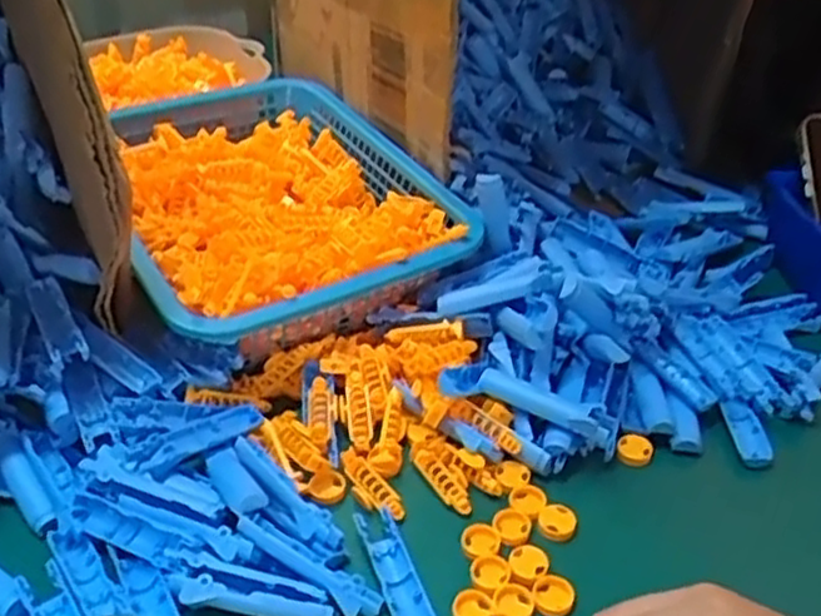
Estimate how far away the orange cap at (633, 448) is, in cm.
49.3
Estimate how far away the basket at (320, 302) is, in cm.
62.1
